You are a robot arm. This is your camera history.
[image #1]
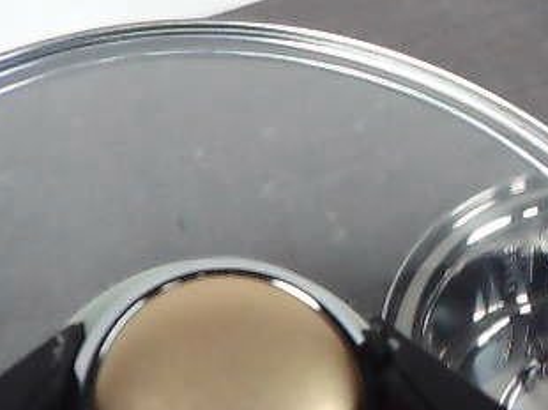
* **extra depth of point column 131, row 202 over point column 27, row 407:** 0.533 metres
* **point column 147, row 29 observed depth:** 0.194 metres
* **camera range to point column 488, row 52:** 0.728 metres
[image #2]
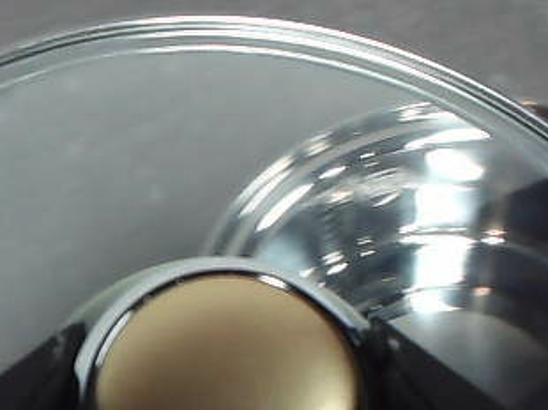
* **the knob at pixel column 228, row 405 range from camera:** 0.105 metres
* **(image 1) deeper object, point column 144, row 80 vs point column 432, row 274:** point column 144, row 80
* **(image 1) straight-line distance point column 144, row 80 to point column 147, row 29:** 0.446 metres
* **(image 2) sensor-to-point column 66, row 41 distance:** 0.173 metres
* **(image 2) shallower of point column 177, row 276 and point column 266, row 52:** point column 177, row 276
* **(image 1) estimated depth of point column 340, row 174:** 0.582 metres
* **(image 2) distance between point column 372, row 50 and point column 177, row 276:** 0.095 metres
